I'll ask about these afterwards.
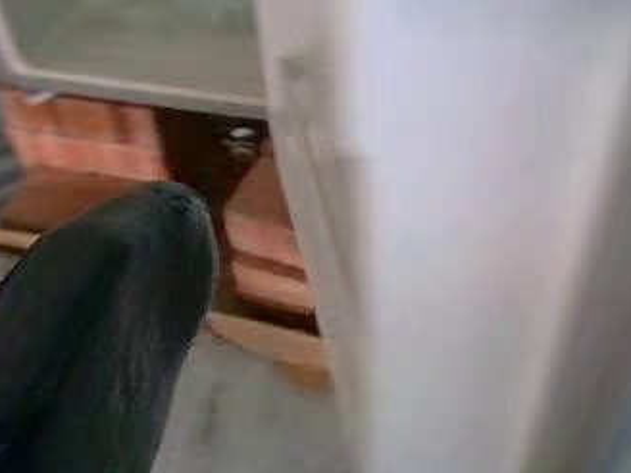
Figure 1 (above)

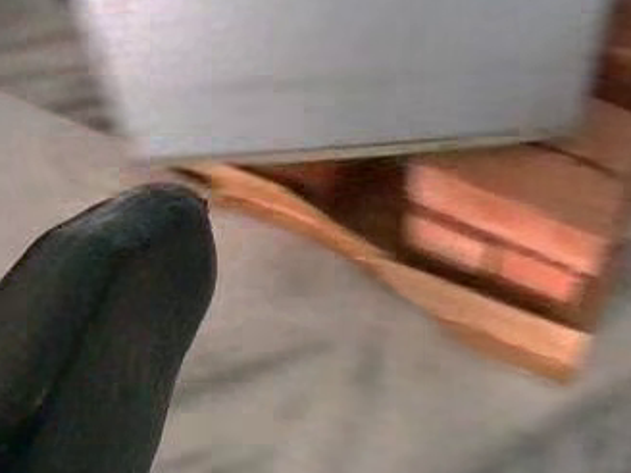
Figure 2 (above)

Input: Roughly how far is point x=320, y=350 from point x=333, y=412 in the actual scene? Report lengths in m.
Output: 0.073 m.
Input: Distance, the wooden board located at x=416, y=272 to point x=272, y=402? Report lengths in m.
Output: 0.209 m.
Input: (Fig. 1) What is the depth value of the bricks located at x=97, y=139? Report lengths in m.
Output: 0.969 m.
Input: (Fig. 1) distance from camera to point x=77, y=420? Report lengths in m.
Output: 0.069 m.
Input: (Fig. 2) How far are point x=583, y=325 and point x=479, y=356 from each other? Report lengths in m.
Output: 0.120 m.
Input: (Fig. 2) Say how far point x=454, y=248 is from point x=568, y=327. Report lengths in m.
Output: 0.147 m.
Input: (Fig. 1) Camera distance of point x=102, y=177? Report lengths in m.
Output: 1.013 m.
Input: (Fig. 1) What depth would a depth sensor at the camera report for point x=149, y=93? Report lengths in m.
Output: 0.870 m.
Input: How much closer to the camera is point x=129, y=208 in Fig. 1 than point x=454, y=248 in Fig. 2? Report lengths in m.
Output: 0.763 m.
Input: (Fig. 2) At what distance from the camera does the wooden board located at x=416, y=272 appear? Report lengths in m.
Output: 0.868 m.
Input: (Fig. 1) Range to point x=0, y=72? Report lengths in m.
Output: 0.903 m.
